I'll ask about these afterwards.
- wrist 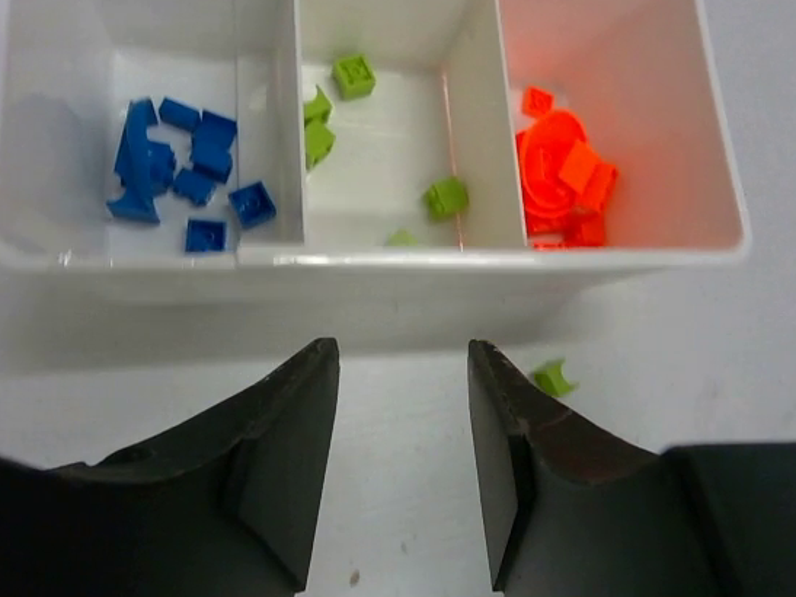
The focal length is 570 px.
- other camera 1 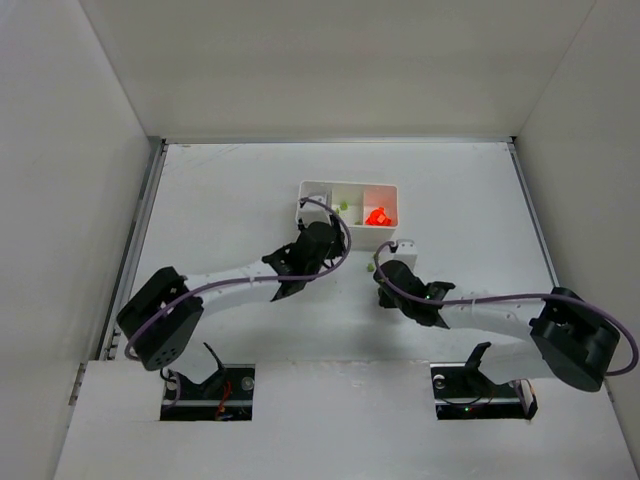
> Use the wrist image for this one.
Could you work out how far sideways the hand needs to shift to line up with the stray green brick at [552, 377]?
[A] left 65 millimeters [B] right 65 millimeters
B
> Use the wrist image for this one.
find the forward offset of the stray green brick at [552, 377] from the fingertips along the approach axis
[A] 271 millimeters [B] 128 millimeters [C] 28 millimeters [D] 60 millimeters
D
